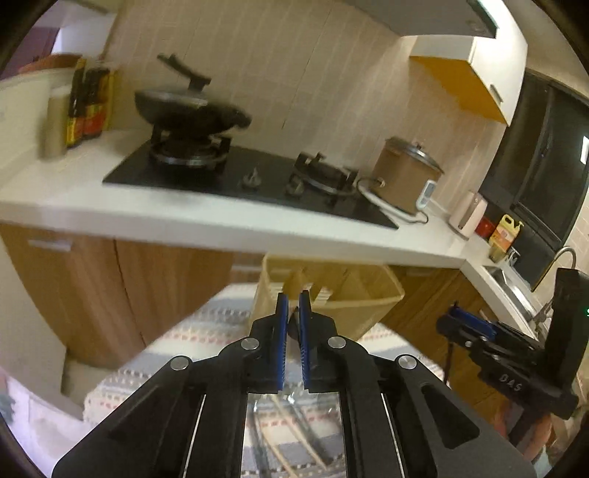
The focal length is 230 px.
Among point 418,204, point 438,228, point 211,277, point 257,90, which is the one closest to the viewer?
point 211,277

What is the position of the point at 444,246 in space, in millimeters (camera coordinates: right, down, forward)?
(517, 9, 654)

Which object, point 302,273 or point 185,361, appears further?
point 302,273

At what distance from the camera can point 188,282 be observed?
413 millimetres

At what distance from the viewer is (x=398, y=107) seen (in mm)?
832

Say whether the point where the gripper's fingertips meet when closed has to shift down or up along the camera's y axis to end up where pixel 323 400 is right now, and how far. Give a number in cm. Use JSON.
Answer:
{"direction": "down", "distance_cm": 18.7}

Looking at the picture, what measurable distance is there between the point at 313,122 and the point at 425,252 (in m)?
0.640

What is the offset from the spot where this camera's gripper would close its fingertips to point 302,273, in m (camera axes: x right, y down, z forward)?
(0.012, 0.003, 0.151)

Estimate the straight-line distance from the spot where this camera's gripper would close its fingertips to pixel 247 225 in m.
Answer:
0.238

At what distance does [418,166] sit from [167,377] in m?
0.837

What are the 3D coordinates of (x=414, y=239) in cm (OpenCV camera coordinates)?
(34.3, -1.0, 57.7)

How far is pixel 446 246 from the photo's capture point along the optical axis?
0.667m

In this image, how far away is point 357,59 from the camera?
66.2cm

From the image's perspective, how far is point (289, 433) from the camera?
0.694ft

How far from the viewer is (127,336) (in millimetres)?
473

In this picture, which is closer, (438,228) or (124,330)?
(124,330)

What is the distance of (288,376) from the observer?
11.06 inches

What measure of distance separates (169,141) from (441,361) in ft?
4.066

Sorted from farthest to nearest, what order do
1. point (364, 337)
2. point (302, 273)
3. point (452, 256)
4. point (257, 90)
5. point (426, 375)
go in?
point (257, 90)
point (452, 256)
point (364, 337)
point (302, 273)
point (426, 375)

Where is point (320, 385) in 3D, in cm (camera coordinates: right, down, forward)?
(0.9, 4.8, 6.6)

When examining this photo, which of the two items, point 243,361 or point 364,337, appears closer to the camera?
point 243,361

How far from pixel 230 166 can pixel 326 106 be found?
1.710 ft

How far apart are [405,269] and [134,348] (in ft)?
2.787

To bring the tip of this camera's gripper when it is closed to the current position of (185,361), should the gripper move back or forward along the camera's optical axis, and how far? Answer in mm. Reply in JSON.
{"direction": "back", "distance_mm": 67}

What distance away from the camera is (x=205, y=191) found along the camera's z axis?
0.385 metres

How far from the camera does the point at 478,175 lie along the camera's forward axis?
0.970 metres

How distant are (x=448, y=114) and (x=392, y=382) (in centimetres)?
139.9
